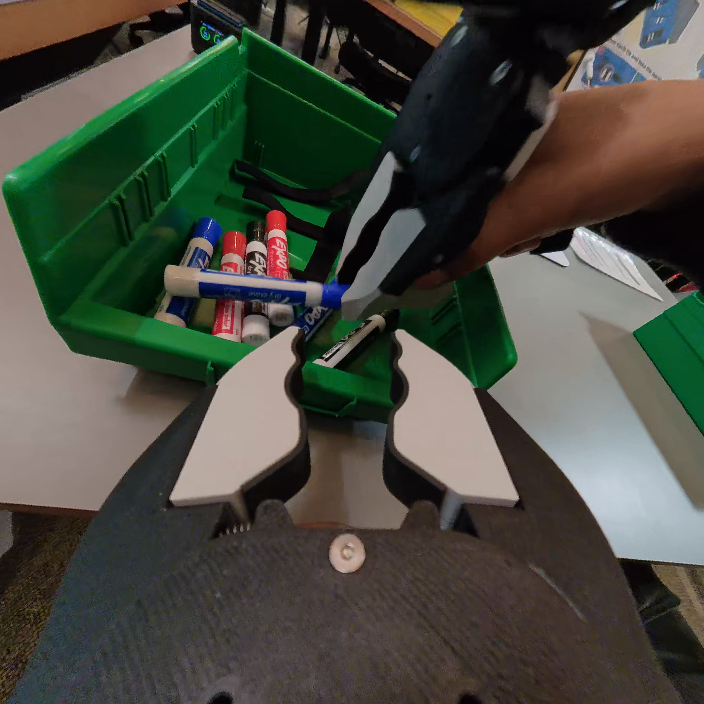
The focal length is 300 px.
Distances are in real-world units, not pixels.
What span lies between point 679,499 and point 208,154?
0.562m

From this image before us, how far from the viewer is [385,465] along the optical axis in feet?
0.254

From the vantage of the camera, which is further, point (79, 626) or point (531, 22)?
point (531, 22)

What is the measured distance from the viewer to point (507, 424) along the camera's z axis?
8.0 centimetres

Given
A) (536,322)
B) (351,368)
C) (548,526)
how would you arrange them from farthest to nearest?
(536,322) > (351,368) > (548,526)

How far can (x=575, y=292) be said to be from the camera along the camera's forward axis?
523mm

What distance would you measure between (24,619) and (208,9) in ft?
3.341

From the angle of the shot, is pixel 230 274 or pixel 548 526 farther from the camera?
pixel 230 274

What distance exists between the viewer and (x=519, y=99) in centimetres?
9.5

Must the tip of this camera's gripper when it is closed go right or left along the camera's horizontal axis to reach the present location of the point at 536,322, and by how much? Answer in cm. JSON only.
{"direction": "right", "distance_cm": 25.3}

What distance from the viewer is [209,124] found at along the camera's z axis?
21.7 cm

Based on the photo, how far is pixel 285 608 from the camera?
0.144ft

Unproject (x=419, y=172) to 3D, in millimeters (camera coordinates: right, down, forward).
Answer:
(30, -80, 131)

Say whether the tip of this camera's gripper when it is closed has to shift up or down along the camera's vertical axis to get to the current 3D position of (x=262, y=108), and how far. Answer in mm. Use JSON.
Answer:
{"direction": "up", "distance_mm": 230}

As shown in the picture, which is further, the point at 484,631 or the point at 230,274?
the point at 230,274

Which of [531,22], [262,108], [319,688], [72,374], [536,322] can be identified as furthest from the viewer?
[536,322]

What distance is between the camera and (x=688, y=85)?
0.355 feet

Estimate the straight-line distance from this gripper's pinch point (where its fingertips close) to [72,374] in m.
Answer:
0.151

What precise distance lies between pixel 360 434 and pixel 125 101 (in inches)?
8.59

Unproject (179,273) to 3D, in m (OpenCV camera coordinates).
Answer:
(-0.101, -0.046, 0.172)

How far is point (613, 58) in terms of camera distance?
359 millimetres

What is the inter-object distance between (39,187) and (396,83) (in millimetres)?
2235

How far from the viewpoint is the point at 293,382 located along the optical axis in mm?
98

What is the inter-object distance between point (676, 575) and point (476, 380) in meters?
1.890

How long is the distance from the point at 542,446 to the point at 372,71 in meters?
2.175

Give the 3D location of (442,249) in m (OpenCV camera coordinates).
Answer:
(0.038, -0.044, 0.125)

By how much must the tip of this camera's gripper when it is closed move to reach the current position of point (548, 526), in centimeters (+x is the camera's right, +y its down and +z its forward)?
(4.0, 4.3, -8.7)
